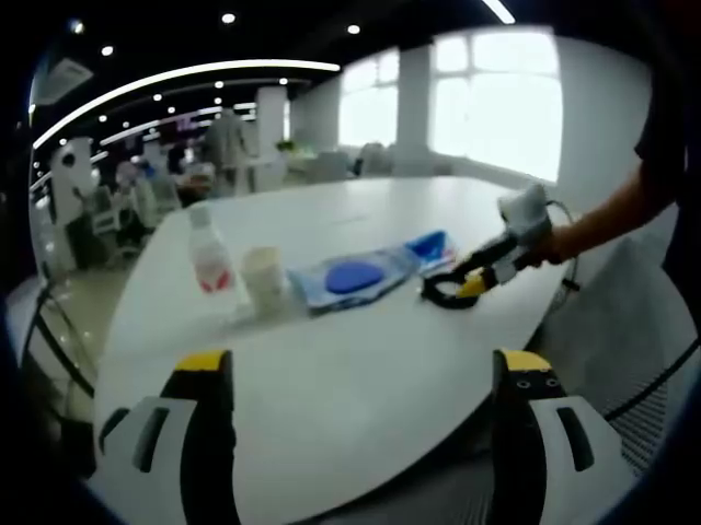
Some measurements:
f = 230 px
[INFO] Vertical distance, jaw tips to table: 0.13 m
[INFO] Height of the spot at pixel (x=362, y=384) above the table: 0.00 m
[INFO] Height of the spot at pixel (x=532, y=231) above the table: 0.15 m
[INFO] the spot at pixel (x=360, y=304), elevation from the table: 0.00 m
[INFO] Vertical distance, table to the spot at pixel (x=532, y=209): 0.18 m
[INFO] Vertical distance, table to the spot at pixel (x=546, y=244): 0.14 m
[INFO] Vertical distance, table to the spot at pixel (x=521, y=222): 0.16 m
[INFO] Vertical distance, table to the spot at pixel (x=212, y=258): 0.11 m
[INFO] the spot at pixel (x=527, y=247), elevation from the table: 0.13 m
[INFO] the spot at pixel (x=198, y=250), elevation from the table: 0.12 m
